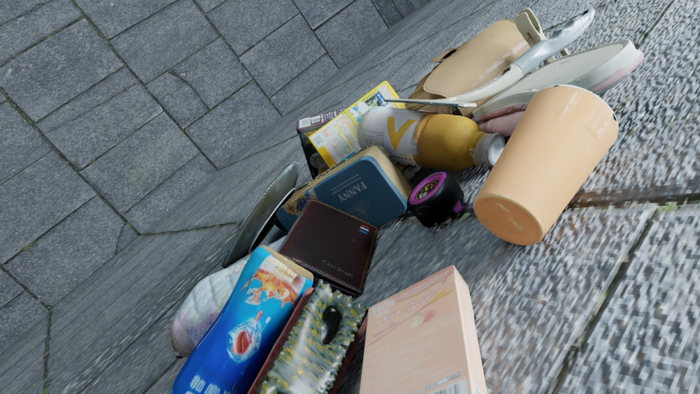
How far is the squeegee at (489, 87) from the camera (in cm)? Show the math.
Edges: (385, 101), (593, 8)
Physical span ≈ 26.6 cm
Span in the image = sqrt((593 - 385)^2 + (101 - 8)^2) = 228 px
Focal length ≈ 500 px
Depth = focal length * physical span / span in the image = 500 * 26.6 / 228 = 58.3 cm
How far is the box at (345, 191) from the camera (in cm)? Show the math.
Edges: (283, 230), (394, 164)
Physical span ≈ 16.3 cm
Span in the image = sqrt((394 - 283)^2 + (230 - 164)^2) = 129 px
Depth = focal length * physical span / span in the image = 500 * 16.3 / 129 = 63.2 cm
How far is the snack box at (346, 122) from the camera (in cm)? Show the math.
Edges: (319, 154), (398, 95)
Physical span ≈ 14.2 cm
Span in the image = sqrt((398 - 319)^2 + (154 - 95)^2) = 99 px
Depth = focal length * physical span / span in the image = 500 * 14.2 / 99 = 71.7 cm
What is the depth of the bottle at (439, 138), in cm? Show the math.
Edges: (356, 129), (503, 149)
Physical span ≈ 18.0 cm
Span in the image = sqrt((503 - 356)^2 + (149 - 129)^2) = 148 px
Depth = focal length * physical span / span in the image = 500 * 18.0 / 148 = 60.8 cm
